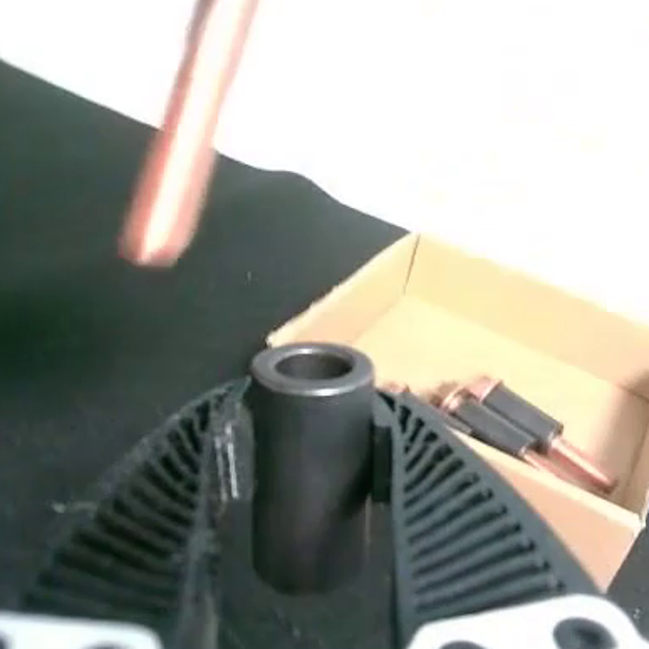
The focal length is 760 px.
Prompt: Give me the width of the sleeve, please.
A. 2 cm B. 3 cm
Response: A.

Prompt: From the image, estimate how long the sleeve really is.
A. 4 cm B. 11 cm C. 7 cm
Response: A.

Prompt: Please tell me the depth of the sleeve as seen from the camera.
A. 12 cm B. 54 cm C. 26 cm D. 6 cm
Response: A.

